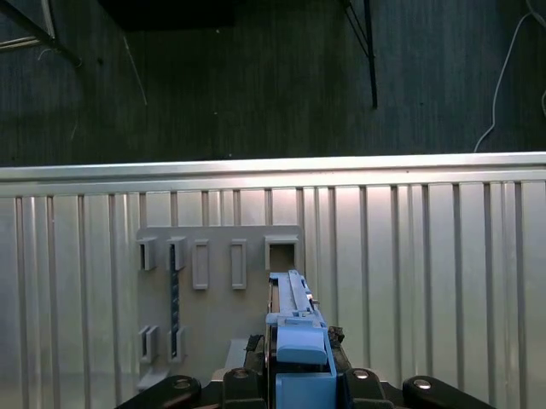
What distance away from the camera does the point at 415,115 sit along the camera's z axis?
4.097 feet

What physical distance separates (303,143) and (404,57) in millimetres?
501

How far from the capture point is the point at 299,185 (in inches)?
16.74

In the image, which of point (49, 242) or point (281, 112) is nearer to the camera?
point (49, 242)

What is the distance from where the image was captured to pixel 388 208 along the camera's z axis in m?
0.425

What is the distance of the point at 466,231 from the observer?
42.5 centimetres

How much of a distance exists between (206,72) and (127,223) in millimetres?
976

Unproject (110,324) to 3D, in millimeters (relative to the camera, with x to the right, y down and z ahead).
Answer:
(-206, 147, 424)

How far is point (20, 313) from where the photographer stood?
0.424 m

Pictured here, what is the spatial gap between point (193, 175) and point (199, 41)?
101.7 cm

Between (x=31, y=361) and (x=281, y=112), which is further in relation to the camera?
(x=281, y=112)

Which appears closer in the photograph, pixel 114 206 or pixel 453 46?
pixel 114 206

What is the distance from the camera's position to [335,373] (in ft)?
0.384

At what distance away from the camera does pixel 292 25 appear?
48.98 inches

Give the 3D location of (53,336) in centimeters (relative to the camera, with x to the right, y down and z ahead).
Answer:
(-27.9, 16.3, 42.4)

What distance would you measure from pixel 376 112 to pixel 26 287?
3.844 ft

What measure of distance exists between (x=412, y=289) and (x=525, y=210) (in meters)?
0.175

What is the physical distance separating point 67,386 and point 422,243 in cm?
48.6

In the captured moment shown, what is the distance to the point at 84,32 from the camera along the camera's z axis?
49.03 inches

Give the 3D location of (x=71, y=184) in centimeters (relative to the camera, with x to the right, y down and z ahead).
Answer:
(-25.5, -3.0, 42.3)

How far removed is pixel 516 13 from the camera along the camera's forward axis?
4.142 feet
